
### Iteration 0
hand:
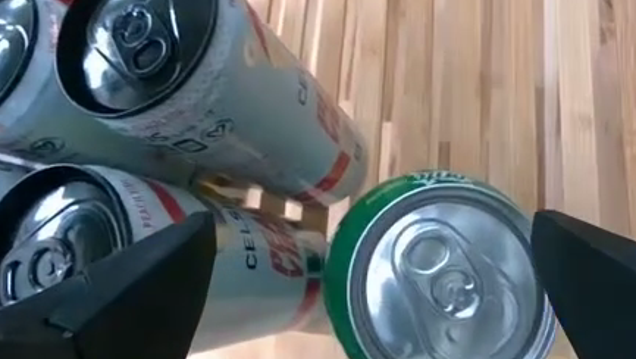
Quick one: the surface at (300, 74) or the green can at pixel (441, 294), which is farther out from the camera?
the surface at (300, 74)
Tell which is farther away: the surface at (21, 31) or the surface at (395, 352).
the surface at (21, 31)
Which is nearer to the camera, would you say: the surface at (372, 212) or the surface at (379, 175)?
the surface at (372, 212)

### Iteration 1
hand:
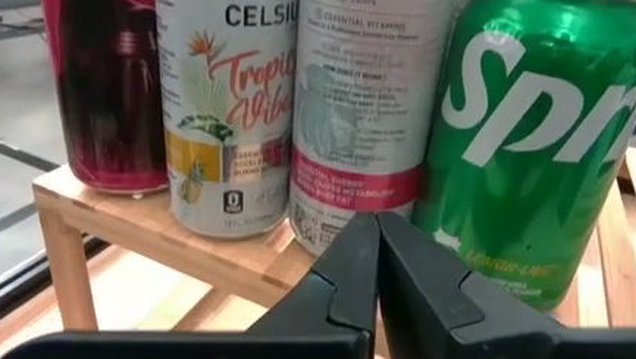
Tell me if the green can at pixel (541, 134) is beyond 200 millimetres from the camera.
no

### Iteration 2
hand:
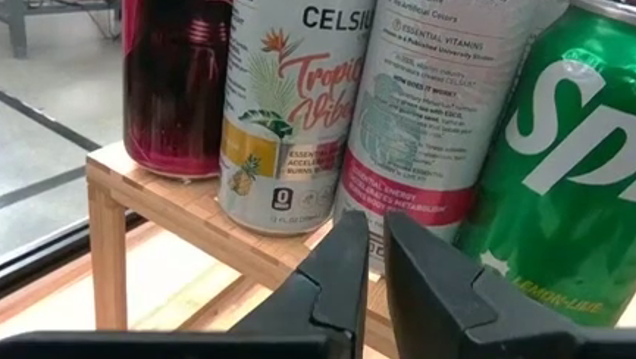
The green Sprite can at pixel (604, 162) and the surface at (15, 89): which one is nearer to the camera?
the green Sprite can at pixel (604, 162)
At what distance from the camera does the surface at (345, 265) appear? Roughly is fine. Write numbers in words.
seventy-eight millimetres

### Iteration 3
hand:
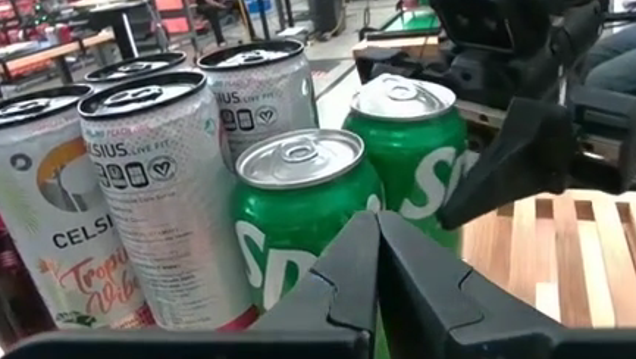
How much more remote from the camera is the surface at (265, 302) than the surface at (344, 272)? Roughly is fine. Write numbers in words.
one hundred thirty-four millimetres
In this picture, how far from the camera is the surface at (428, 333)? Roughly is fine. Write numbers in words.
sixty-eight millimetres
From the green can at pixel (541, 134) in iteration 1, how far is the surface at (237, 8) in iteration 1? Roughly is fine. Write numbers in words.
one hundred ten millimetres
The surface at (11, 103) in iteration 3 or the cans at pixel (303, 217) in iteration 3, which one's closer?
the cans at pixel (303, 217) in iteration 3
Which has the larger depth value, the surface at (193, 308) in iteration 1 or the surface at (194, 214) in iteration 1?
the surface at (193, 308) in iteration 1
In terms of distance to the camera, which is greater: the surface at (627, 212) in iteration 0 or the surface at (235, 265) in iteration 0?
the surface at (627, 212) in iteration 0
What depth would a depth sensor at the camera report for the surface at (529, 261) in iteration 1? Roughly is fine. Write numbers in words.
one hundred sixty-six millimetres
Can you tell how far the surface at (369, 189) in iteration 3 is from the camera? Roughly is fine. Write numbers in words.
one hundred eighty-seven millimetres
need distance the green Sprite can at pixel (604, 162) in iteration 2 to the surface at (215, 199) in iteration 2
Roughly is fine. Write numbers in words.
one hundred sixty-seven millimetres
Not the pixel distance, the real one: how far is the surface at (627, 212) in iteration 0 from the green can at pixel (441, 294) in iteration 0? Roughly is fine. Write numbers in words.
one hundred forty-four millimetres
